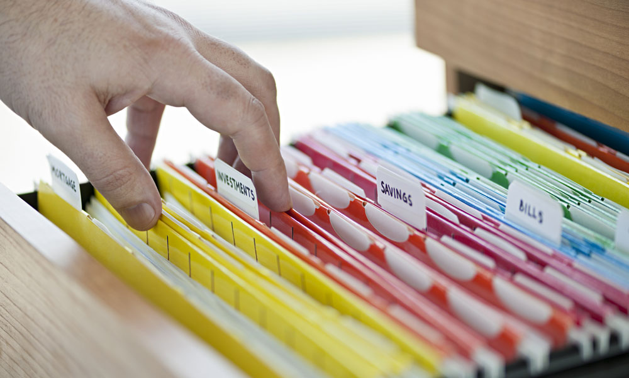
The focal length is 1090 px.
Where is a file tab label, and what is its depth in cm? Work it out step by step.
Location: (534, 211)
Edges: (509, 189), (560, 233)
Span in pixels = sqrt((560 - 509)^2 + (233 - 189)^2) = 67 px
Physical span: about 4.8 cm
Depth = focal length * physical span / span in pixels = 1090 * 4.8 / 67 = 78.1 cm
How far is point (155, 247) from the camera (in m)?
0.840
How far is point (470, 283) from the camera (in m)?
0.736
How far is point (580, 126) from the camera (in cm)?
105.0
